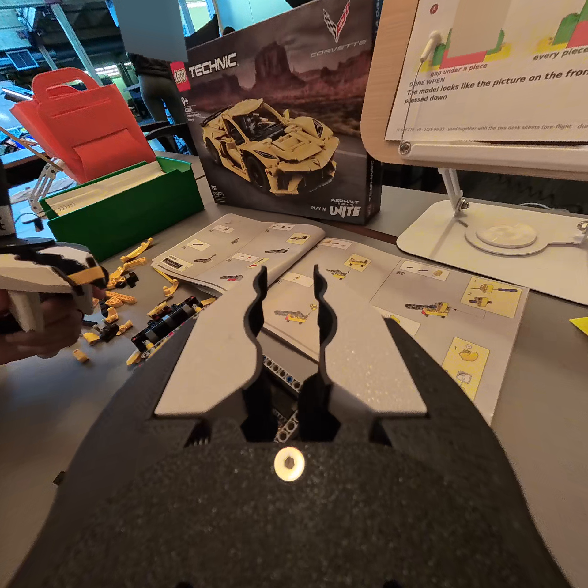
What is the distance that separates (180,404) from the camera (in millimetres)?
65

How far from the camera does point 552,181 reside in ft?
5.028

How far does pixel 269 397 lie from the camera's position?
0.692 feet

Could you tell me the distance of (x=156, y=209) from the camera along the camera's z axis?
1.707 ft

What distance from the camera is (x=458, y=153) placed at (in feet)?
0.724

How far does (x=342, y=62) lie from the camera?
0.965 ft

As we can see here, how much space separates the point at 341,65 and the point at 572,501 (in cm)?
44.0

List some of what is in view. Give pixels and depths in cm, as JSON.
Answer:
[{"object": "open instruction booklet", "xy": [397, 305], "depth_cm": 27.8}, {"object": "white stand", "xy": [477, 229], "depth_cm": 33.8}, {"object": "orange carrier", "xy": [86, 127], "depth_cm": 80.1}, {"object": "counter", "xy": [63, 413], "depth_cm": 25.9}, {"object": "green bin", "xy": [127, 206], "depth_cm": 48.2}]

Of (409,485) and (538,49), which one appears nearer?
(409,485)

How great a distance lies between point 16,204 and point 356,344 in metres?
1.525

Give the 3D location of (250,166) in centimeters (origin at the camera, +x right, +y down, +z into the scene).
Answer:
(-8.4, -24.2, 47.0)

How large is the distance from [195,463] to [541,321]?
1.038ft

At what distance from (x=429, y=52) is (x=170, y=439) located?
347 mm

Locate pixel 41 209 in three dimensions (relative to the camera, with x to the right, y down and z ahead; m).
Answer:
(-0.841, -0.282, 0.821)

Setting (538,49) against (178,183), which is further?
(178,183)

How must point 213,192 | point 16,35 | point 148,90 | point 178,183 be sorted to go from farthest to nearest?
point 16,35
point 148,90
point 213,192
point 178,183

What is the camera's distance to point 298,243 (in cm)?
37.9

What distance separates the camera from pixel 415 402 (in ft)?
0.213
